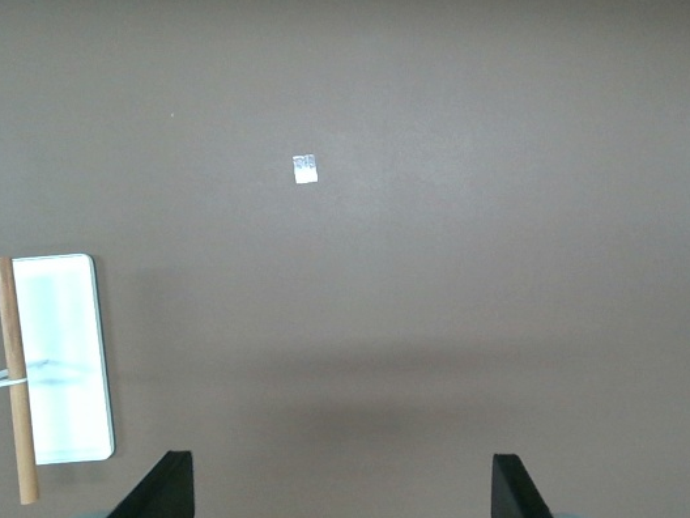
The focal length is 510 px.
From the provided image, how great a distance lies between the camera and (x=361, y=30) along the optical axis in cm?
56.8

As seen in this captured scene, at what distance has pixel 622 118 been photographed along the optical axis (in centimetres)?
55.1

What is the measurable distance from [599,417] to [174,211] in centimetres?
54.4

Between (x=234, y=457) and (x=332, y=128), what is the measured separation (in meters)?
0.396

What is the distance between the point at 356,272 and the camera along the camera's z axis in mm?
578

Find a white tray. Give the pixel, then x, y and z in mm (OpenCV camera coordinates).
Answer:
(65,357), at (-324, 115, 603)

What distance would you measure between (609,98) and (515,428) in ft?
1.277

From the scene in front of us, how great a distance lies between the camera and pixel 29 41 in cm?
59.5

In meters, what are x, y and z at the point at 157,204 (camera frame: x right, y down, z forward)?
(-0.213, -0.062, 0.592)

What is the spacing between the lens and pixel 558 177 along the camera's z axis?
1.831ft

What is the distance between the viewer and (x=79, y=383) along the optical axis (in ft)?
1.978

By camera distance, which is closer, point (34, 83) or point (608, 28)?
point (608, 28)

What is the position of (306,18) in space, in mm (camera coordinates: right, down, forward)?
(-42, -267, 572)

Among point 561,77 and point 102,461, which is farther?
point 102,461

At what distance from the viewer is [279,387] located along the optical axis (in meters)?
0.589

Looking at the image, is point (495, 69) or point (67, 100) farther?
point (67, 100)

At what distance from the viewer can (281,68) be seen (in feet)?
1.889

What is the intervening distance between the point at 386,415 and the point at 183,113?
41.4 cm
